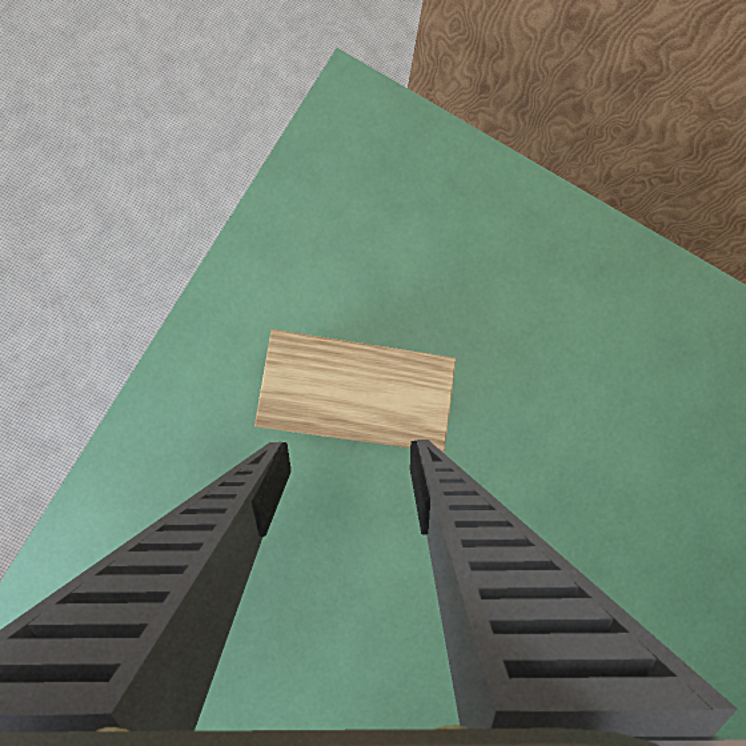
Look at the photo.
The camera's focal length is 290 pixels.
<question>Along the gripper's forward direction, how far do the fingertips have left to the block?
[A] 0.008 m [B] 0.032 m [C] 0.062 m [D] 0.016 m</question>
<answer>[C] 0.062 m</answer>
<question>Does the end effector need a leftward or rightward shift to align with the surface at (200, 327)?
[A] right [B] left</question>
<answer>[B] left</answer>
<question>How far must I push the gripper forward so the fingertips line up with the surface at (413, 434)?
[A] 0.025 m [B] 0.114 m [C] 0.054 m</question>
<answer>[C] 0.054 m</answer>
